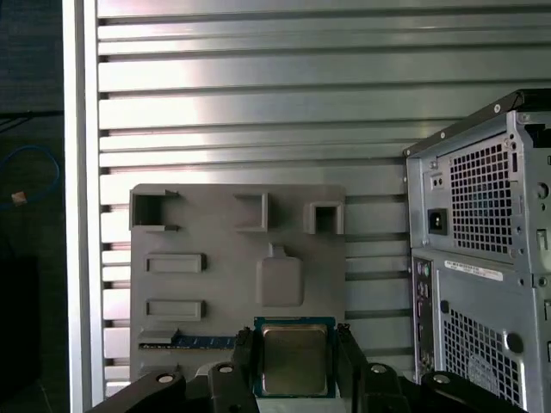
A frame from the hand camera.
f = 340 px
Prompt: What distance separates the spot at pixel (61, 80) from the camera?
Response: 121.4 cm or so.

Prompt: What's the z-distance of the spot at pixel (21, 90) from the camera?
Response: Approximately 121.3 cm.

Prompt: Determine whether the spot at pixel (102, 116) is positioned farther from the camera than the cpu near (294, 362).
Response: Yes

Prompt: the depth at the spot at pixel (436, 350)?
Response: It's about 29.3 cm away.

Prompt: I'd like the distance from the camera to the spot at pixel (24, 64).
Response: Approximately 121.6 cm.

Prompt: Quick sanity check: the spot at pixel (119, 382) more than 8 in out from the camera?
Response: Yes

